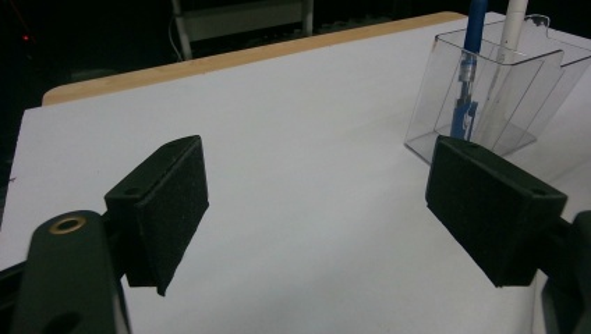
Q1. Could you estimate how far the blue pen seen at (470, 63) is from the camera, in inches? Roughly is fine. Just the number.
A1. 8

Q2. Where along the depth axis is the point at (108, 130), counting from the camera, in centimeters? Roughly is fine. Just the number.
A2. 31

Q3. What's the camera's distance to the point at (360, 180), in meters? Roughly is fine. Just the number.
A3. 0.26

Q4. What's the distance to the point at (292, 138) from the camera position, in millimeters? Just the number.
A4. 304

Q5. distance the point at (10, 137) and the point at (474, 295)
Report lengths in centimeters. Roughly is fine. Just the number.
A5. 157

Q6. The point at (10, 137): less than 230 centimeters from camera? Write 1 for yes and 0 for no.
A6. 1

